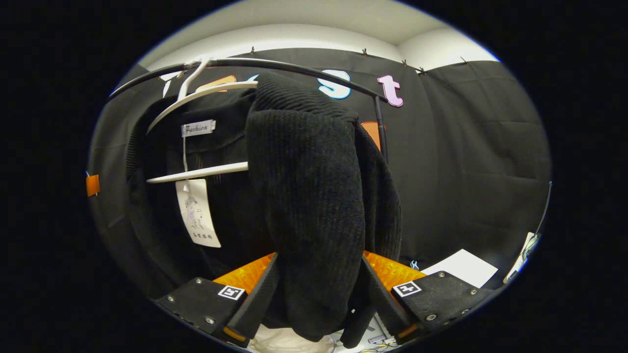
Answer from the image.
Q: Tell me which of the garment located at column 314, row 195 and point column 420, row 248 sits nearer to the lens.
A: the garment located at column 314, row 195
